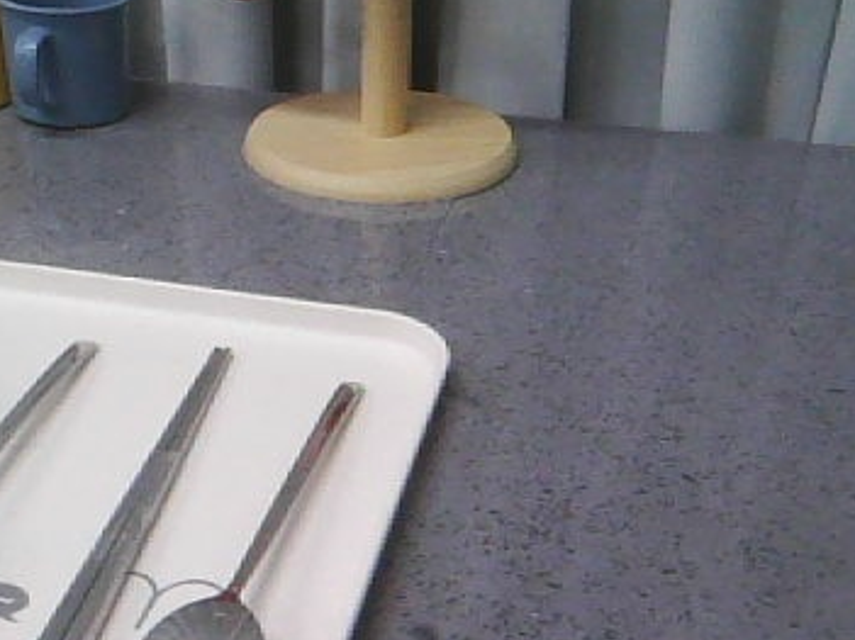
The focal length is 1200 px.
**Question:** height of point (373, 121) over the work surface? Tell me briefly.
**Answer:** Its height is 19 millimetres.

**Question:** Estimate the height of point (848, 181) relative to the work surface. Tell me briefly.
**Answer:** Its height is 0 millimetres.

